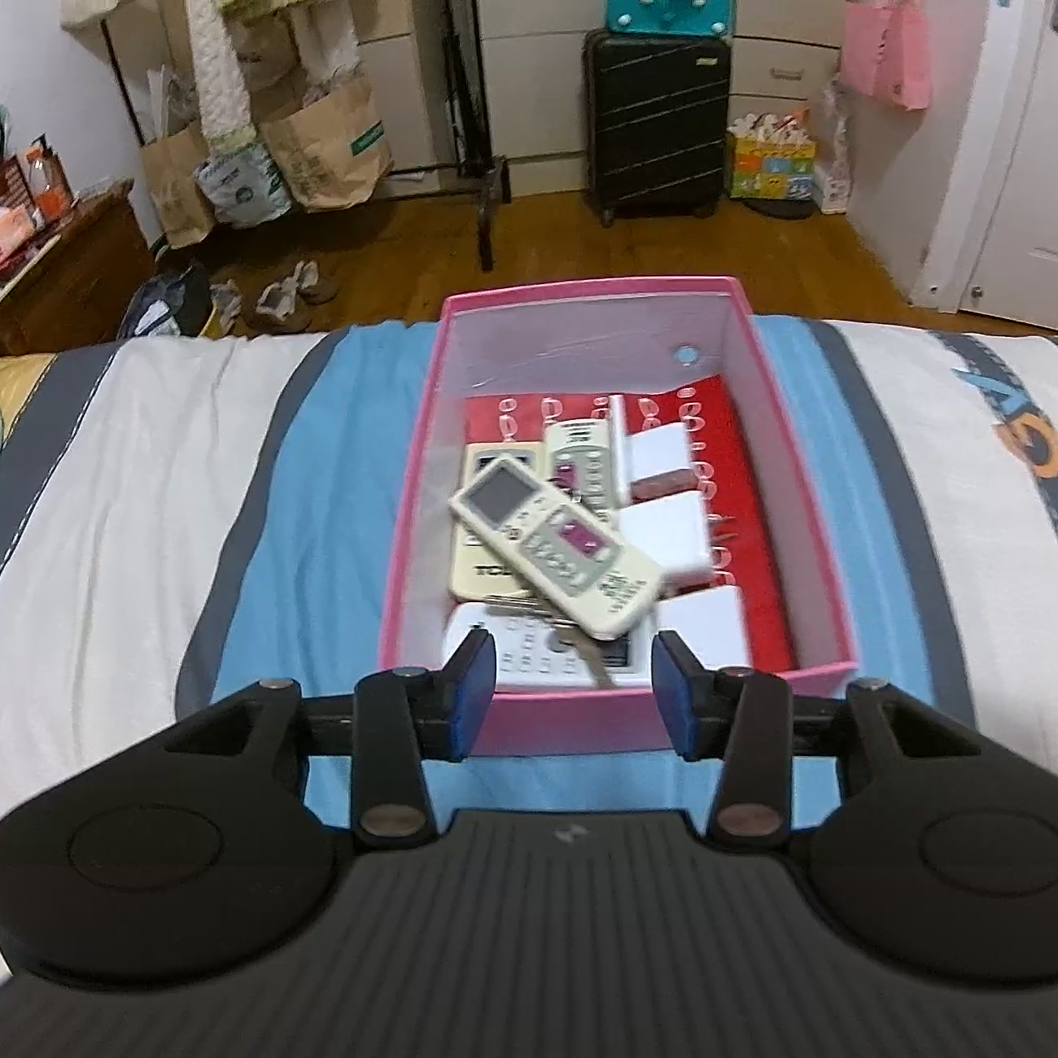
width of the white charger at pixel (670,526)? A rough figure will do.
4 cm
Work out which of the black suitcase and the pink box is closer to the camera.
The pink box
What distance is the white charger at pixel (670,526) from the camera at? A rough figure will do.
35 cm
